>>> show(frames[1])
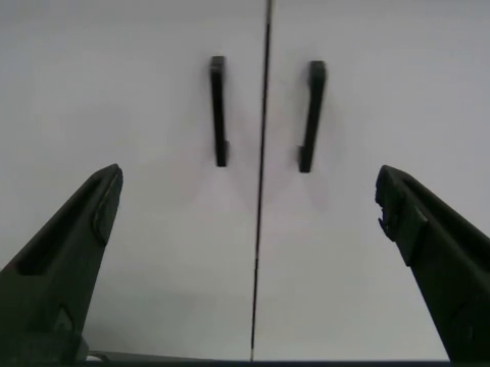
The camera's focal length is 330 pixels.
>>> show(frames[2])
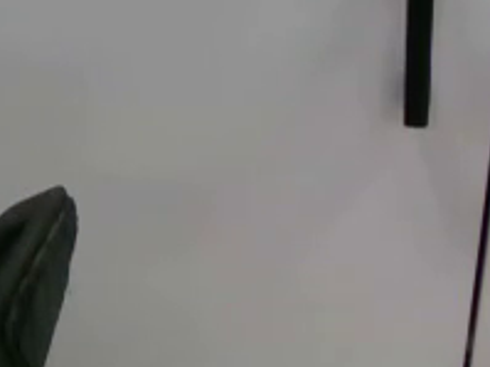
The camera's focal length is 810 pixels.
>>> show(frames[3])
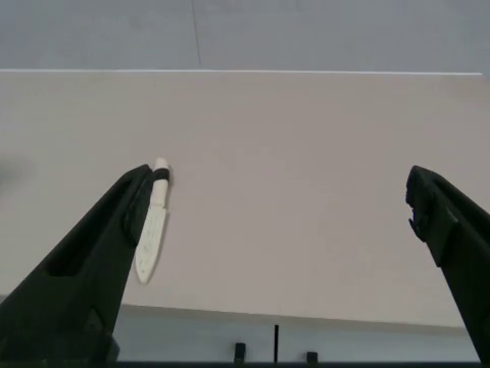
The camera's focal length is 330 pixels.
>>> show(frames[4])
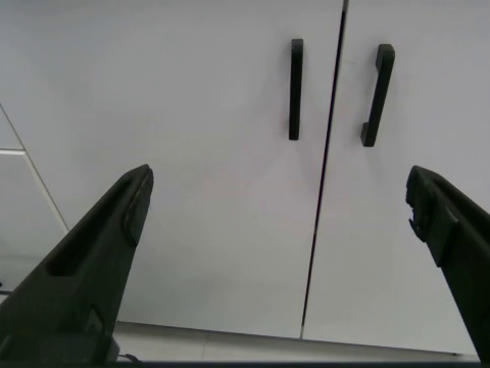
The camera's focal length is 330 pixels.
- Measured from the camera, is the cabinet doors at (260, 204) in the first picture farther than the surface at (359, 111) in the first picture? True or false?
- true
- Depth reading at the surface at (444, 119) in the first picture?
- 33.6 centimeters
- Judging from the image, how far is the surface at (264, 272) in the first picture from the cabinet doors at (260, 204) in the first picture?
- 14.1 centimeters
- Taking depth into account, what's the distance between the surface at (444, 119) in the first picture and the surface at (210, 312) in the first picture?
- 45.6 centimeters
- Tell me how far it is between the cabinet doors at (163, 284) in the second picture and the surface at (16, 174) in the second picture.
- 10.8 centimeters
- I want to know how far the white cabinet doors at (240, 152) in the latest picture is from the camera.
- 43.1 centimeters
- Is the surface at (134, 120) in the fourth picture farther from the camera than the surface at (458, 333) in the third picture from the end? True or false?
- false
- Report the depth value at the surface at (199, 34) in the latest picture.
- 34.0 centimeters
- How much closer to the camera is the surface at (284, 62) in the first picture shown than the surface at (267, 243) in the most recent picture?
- 24.0 centimeters
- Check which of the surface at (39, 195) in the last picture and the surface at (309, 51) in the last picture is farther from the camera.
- the surface at (39, 195) in the last picture
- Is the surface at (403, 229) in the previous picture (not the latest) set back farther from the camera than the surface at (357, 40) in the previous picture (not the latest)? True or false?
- false
